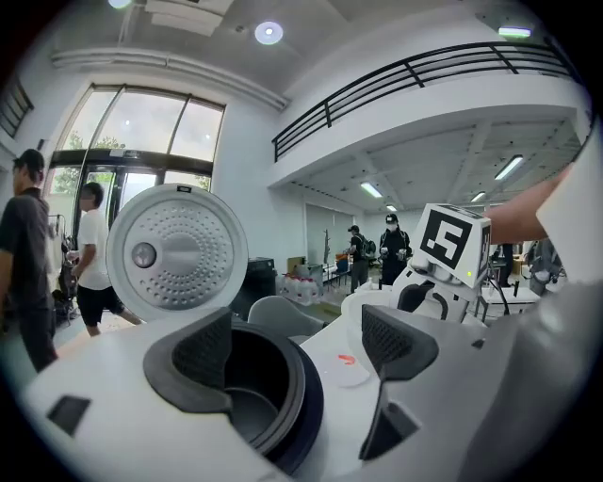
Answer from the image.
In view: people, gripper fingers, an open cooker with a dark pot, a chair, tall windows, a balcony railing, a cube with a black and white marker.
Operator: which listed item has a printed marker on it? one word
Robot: Cube
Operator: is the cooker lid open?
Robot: Yes, it's open
Operator: I'd like to know which is nearer the camera: the spot at pixel (236,163) or the spot at pixel (234,309).
Robot: the spot at pixel (234,309)
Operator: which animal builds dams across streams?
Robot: The beaver
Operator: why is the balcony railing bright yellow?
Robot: The balcony railing is black, not yellow.
